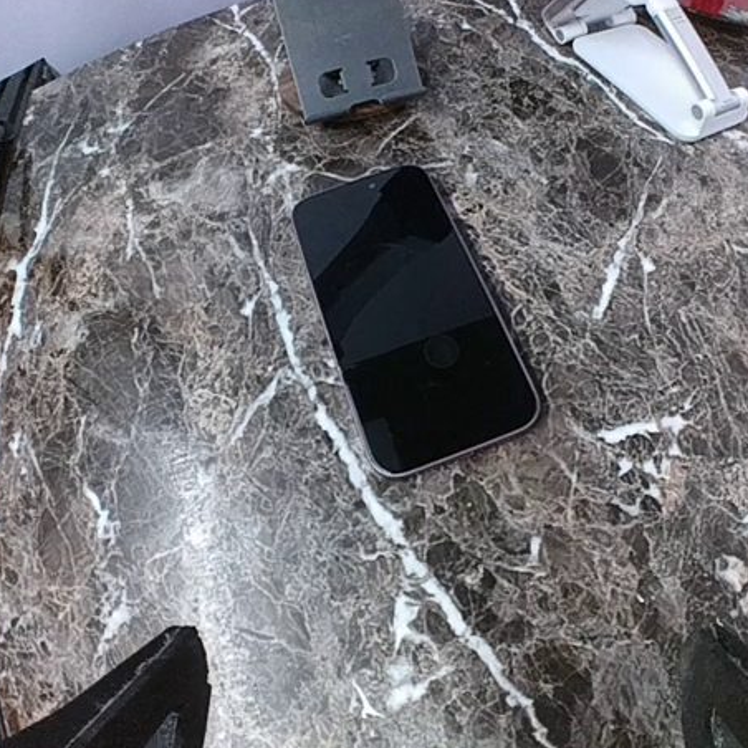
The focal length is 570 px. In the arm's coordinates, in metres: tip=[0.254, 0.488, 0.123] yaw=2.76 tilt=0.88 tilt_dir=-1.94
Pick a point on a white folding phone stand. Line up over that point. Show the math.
White folding phone stand: at (672, 78)
Spot straight below the gripper: (449, 645)
Offset right in the image ≈ 0.138 m
Offset up in the image ≈ 0.295 m
Image right, in the arm's axes = (cos(yaw), sin(yaw)) = (cos(2.76), sin(2.76)) = (-0.928, 0.372)
Image up, in the arm's axes = (-sin(yaw), cos(yaw)) = (-0.372, -0.928)
Move = offset right × image right + offset up × image up = 0.138 × (-0.928, 0.372) + 0.295 × (-0.372, -0.928) = (-0.238, -0.222) m
Target = tip + move = (0.254, 0.488) + (-0.238, -0.222) = (0.016, 0.266) m
Length of the move = √((-0.238)² + (-0.222)²) = 0.325 m
Lined up to begin with (within 0.02 m)? 0.325 ≥ 0.02, so no
